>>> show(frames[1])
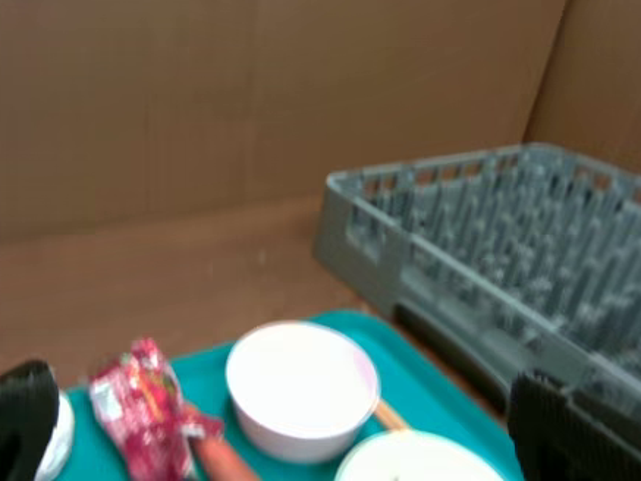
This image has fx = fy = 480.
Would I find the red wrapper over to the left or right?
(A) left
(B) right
A
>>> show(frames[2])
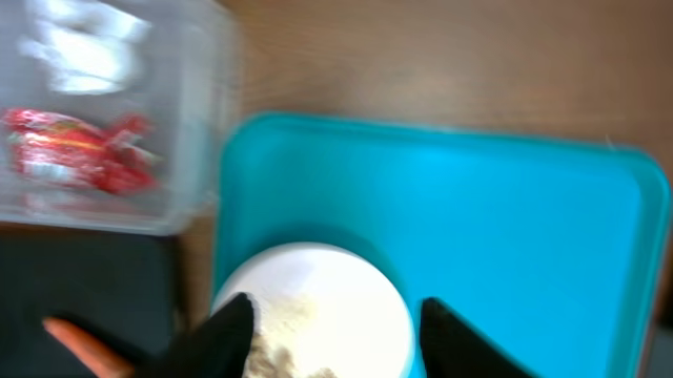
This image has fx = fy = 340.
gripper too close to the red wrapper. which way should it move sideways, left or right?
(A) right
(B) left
A
